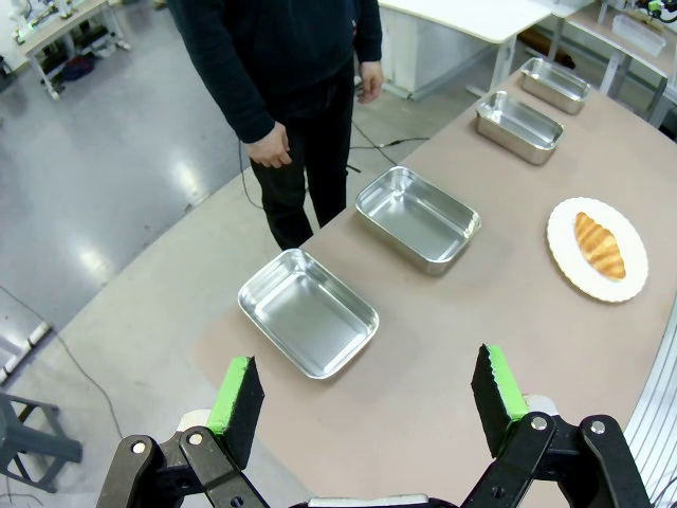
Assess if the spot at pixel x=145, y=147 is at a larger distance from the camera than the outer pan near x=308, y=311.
Yes
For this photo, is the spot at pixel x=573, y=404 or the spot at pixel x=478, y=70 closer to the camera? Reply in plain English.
Between the spot at pixel x=573, y=404 and the spot at pixel x=478, y=70, the lens is nearest to the spot at pixel x=573, y=404.
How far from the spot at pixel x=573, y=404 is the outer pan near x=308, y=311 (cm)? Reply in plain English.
Straight-line distance, the outer pan near x=308, y=311 to the spot at pixel x=573, y=404: 43 centimeters.
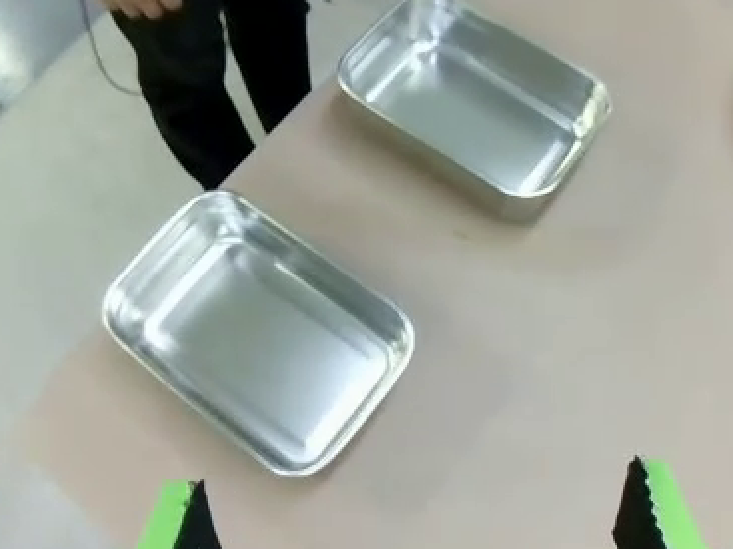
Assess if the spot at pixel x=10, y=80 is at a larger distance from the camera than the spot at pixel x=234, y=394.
Yes
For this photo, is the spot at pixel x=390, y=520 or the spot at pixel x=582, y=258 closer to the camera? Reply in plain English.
Between the spot at pixel x=390, y=520 and the spot at pixel x=582, y=258, the lens is nearest to the spot at pixel x=390, y=520.
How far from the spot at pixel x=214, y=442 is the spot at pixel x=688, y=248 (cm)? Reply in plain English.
Straight-line distance, the spot at pixel x=688, y=248 to the spot at pixel x=214, y=442: 38 centimeters.
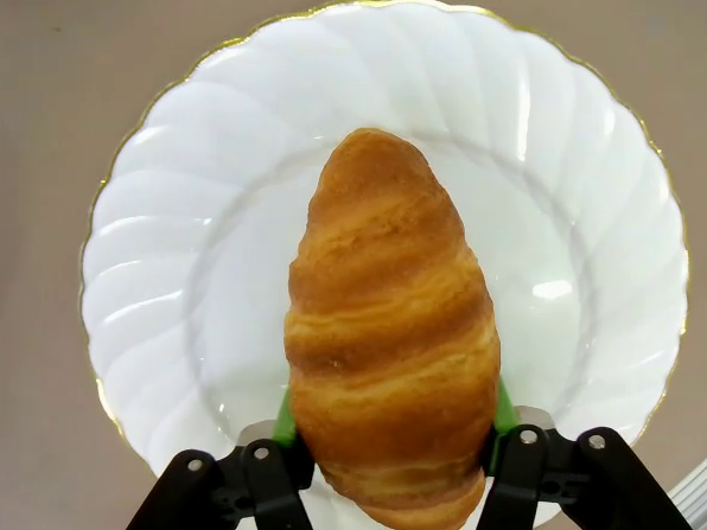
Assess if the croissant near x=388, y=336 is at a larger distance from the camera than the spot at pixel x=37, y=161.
No
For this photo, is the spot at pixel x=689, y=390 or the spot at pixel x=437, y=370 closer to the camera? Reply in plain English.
Between the spot at pixel x=689, y=390 and the spot at pixel x=437, y=370, the lens is nearest to the spot at pixel x=437, y=370.
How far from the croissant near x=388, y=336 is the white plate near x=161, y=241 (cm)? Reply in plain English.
Straight-line distance, the white plate near x=161, y=241 to the croissant near x=388, y=336: 8 centimeters.
